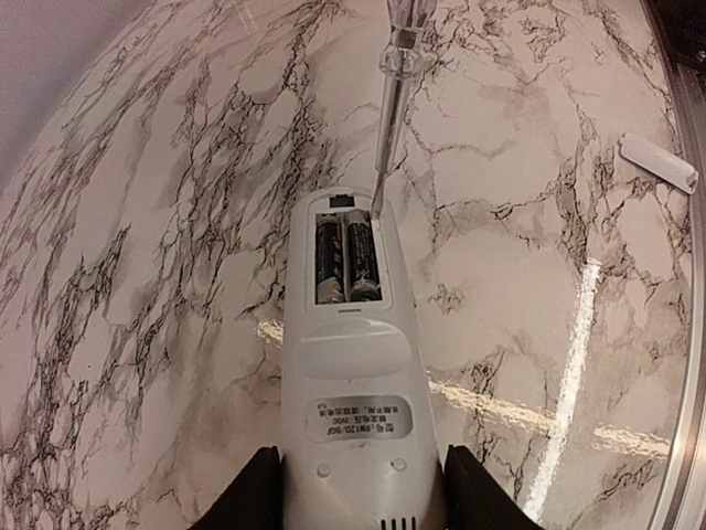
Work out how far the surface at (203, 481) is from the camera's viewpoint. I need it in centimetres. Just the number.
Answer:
17.3
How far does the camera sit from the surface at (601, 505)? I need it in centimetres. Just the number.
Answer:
13.3
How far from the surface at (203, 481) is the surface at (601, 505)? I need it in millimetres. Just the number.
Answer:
211
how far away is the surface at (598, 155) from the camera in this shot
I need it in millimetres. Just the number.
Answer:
200
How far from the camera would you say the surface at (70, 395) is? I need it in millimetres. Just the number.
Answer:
208
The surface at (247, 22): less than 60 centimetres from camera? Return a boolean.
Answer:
true
